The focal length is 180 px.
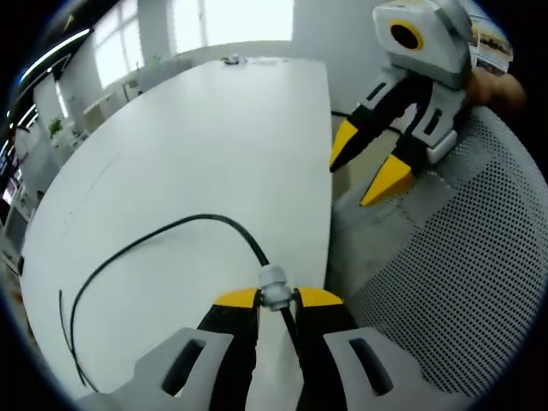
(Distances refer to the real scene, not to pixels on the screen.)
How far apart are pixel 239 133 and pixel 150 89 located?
1124mm

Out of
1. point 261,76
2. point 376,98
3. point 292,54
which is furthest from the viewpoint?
point 292,54

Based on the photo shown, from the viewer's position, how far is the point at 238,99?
0.509 meters

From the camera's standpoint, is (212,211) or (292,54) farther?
(292,54)

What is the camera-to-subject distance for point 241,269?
0.206 meters

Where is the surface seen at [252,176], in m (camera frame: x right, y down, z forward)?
(-0.041, -0.052, 0.295)

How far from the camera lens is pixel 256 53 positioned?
5.038 ft

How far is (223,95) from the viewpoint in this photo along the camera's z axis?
0.545 metres

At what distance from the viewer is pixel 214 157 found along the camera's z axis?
326 mm

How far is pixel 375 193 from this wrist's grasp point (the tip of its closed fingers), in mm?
101

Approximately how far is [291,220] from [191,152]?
0.255 metres

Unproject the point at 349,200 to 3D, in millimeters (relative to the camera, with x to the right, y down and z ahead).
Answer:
(104, -10, 243)

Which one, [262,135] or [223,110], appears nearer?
[262,135]

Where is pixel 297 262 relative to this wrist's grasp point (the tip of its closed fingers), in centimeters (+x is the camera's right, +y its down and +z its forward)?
(2.2, 0.8, 9.7)

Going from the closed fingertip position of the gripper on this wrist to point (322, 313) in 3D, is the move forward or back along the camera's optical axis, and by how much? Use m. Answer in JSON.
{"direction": "back", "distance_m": 0.040}

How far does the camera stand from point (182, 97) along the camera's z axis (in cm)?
58.2

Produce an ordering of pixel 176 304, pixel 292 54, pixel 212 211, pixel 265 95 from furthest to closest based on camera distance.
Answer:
pixel 292 54 > pixel 265 95 > pixel 212 211 > pixel 176 304

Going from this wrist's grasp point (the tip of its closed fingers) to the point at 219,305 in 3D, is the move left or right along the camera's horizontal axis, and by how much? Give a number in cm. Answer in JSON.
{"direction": "left", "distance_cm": 3.3}

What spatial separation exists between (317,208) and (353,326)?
0.207 metres

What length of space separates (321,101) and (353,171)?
3.305 feet

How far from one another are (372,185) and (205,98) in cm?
65.8

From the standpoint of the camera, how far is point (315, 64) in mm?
1083

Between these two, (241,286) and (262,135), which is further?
(262,135)

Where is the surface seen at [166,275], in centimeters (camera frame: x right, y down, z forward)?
(-14.4, 8.8, 19.3)

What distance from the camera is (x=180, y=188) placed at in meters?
0.278

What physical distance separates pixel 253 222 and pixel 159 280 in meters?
0.154

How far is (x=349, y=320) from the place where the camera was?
6.7cm
